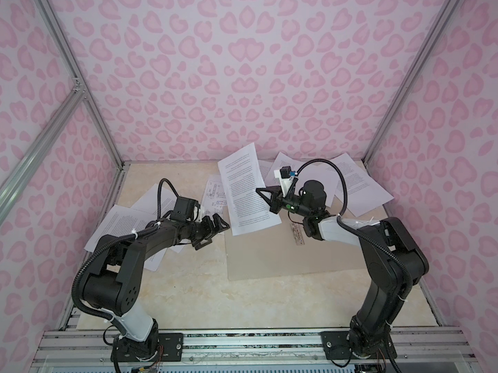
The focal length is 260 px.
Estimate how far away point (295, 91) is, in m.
1.001
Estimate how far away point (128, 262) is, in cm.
48.0
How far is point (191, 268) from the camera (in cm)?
90.4
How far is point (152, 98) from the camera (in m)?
1.018
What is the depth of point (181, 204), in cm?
77.0
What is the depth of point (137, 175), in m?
1.192
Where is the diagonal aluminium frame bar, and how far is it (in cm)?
(66, 105), 86.0 cm
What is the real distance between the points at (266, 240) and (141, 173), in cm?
64.5
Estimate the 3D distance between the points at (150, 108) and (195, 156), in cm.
30.9
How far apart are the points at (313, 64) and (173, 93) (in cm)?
53.2
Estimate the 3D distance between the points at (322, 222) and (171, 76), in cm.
72.9
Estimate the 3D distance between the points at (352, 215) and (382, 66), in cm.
56.3
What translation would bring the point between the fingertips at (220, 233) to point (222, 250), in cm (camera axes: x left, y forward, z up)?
-0.8, 1.9, -6.6
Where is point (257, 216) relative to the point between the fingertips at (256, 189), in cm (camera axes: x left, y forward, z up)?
-0.5, 1.6, -9.3
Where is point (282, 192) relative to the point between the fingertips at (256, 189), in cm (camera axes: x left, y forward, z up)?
-7.4, -7.8, -0.6
